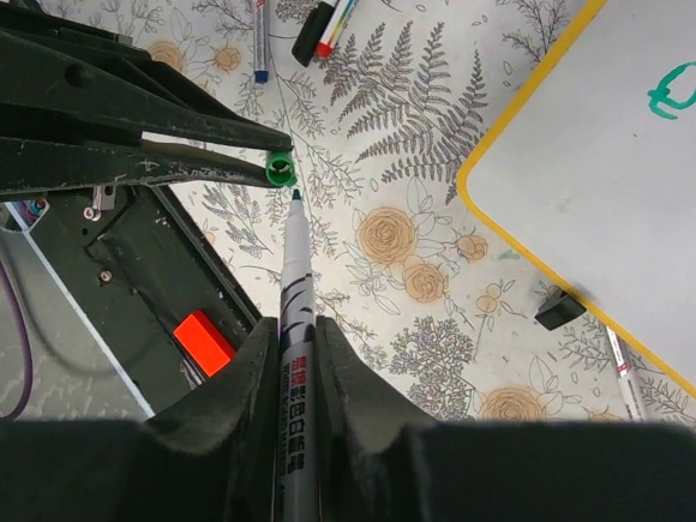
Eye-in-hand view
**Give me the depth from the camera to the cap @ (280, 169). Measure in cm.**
Approx. 20.9 cm.

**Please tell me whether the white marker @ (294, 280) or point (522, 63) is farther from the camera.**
Point (522, 63).

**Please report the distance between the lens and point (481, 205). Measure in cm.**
Approx. 31.4 cm.

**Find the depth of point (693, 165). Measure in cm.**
Approx. 22.2 cm.

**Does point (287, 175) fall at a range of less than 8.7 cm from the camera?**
No.

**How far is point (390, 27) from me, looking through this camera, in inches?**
Approx. 13.5 in.

